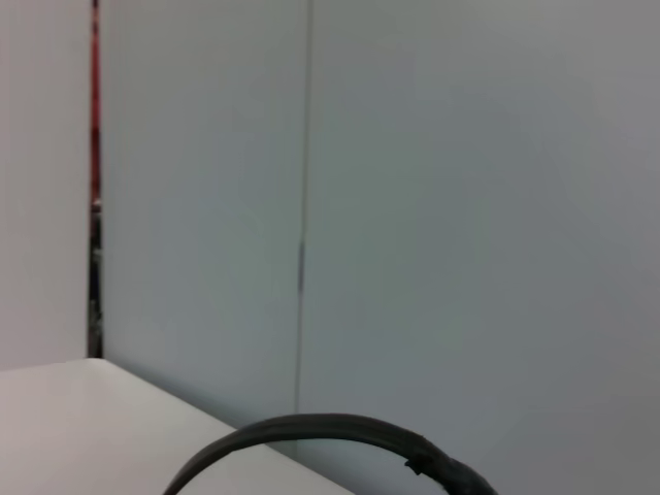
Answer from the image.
What's the distance from my viewpoint to the spot at pixel (278, 224)?
A) 112 centimetres B) 203 centimetres C) 61 centimetres
C) 61 centimetres
the spot at pixel (492, 110) vs the spot at pixel (78, 141), which is further away
A) the spot at pixel (78, 141) B) the spot at pixel (492, 110)
A) the spot at pixel (78, 141)
How far away from the viewer does the spot at pixel (514, 193) sit?
A) 376 centimetres B) 90 centimetres C) 184 centimetres D) 44 centimetres
D) 44 centimetres
How far apart, point to point, are the spot at pixel (120, 413) and the spot at pixel (510, 144)?
A) 19 centimetres B) 50 centimetres C) 31 centimetres D) 81 centimetres
B) 50 centimetres
Report the depth value at the spot at pixel (72, 205).
A) 179 centimetres B) 82 centimetres
B) 82 centimetres
